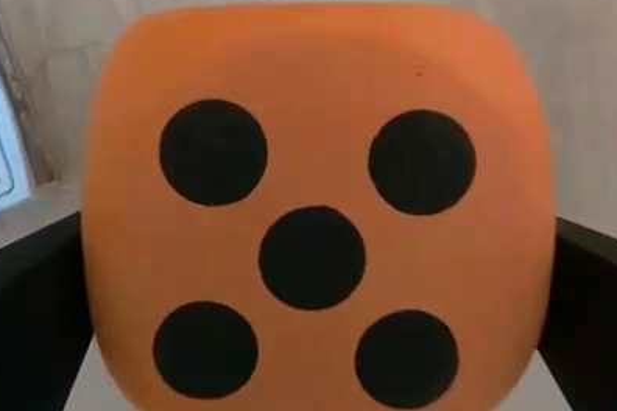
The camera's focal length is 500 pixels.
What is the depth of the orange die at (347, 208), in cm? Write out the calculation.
Actual size ~ 7.3 cm
Edge pixels: (84, 208), (552, 208)
Size in the image = 552 - 84 = 468 px
Distance from the camera = focal length * actual size / size in the image = 500 * 7.3 / 468 = 7.8 cm
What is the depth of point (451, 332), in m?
0.077
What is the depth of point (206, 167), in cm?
7.6
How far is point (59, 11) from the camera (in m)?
0.153
